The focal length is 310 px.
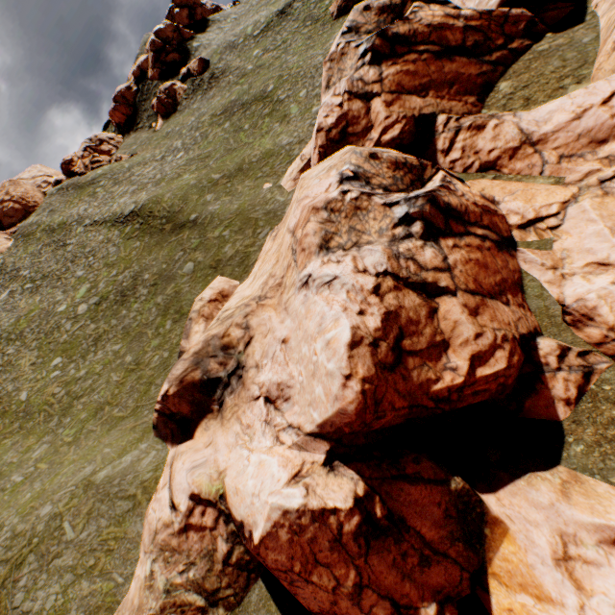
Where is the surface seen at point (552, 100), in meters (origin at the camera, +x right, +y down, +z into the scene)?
(14.12, -11.95, 17.75)

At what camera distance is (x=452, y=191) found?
1420 centimetres

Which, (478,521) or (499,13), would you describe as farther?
(499,13)

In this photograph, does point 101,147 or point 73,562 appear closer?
point 73,562

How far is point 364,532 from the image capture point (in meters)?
9.83

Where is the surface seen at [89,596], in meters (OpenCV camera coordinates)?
(-9.59, 12.72, 13.55)

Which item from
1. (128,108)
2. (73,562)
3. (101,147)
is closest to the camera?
(73,562)

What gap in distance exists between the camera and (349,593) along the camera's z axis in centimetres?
1013

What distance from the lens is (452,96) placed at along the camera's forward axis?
794 inches

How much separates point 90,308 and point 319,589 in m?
31.4

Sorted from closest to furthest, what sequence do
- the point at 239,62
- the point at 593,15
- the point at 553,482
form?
the point at 553,482 < the point at 593,15 < the point at 239,62

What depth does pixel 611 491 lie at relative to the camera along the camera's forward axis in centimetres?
972

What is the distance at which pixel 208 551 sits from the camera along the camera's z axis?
12.8 m

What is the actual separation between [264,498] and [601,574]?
390 inches

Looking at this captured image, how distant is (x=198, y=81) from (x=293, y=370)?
57416 millimetres

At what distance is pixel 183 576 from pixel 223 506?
2852mm

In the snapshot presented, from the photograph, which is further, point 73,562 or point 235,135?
point 235,135

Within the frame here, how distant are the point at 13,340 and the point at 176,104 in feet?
146

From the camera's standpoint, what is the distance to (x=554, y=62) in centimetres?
1867

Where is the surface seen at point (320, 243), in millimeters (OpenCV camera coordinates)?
(590, -2908, 13992)

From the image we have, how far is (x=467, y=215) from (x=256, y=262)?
1522 centimetres

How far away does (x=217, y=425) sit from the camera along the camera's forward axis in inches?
648

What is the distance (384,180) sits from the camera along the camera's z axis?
1516 centimetres
